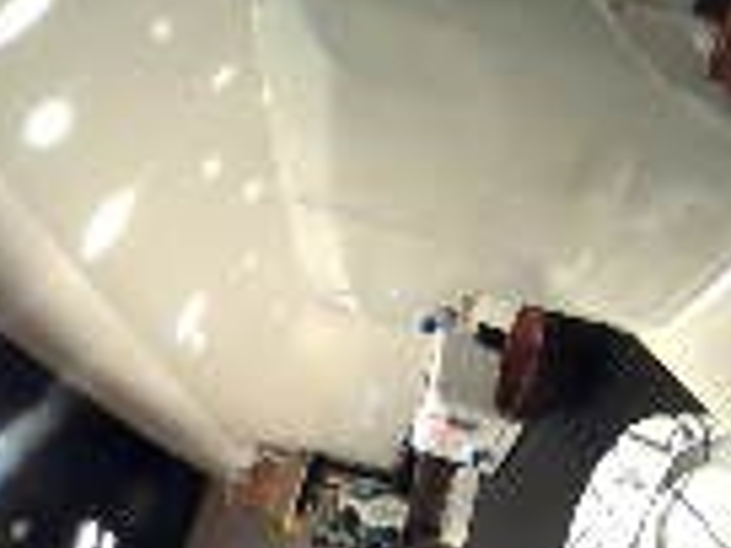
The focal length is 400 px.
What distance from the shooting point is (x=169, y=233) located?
3.737ft

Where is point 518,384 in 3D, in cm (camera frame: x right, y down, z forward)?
(23.7, 15.6, 60.5)

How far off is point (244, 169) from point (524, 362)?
2.283 feet

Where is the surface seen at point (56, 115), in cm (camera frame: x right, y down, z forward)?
(-71.1, -44.6, 84.3)

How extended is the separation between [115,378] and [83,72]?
109.08 inches

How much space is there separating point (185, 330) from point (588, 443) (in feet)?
4.928

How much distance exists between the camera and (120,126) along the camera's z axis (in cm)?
86.4

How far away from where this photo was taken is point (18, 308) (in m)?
2.224

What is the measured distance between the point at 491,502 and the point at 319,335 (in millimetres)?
810

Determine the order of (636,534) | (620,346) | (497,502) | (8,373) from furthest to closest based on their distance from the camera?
1. (8,373)
2. (497,502)
3. (620,346)
4. (636,534)

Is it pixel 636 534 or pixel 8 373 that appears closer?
pixel 636 534

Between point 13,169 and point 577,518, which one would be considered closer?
point 577,518

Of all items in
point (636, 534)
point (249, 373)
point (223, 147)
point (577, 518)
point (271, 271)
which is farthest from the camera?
point (249, 373)

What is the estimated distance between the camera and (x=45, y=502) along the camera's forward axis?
283.1 centimetres

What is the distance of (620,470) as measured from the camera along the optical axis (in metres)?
0.291

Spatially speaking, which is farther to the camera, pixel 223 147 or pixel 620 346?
pixel 223 147

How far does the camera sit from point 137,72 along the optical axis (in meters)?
0.756

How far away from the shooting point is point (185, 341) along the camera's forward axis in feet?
5.344

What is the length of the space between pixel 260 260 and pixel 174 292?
0.437 m

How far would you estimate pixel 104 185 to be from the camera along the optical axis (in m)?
1.022

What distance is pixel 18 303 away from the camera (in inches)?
85.66

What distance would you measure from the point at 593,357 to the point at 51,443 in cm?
439.3

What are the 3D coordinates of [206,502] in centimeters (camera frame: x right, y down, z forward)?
(-243.3, 343.4, 535.2)
